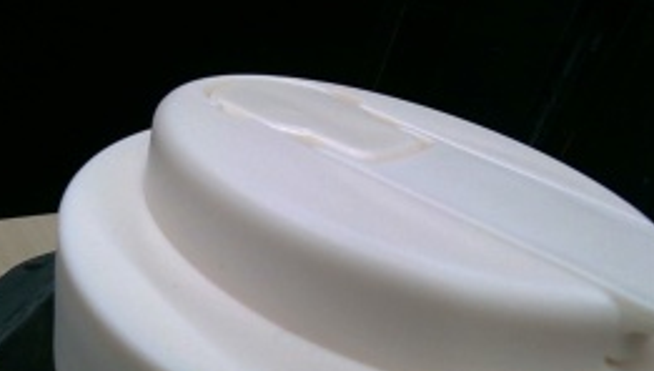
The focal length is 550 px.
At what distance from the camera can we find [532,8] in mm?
1491

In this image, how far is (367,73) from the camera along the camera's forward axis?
1615 mm

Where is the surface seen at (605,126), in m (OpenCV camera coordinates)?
(0.764, -0.159, 1.567)

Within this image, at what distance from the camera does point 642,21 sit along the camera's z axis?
5.030 feet

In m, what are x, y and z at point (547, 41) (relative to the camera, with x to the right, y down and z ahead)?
(0.568, -0.370, 1.480)

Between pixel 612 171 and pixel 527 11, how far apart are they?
49.3 cm

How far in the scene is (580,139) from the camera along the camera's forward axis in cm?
161.9

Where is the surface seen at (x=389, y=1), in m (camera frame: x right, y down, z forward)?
(0.167, -0.500, 1.542)

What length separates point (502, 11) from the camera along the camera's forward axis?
60.36 inches

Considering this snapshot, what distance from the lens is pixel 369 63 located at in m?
1.60

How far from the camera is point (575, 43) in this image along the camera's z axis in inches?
60.53

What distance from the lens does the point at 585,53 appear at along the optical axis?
5.176ft

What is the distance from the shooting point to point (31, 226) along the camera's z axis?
0.49 m
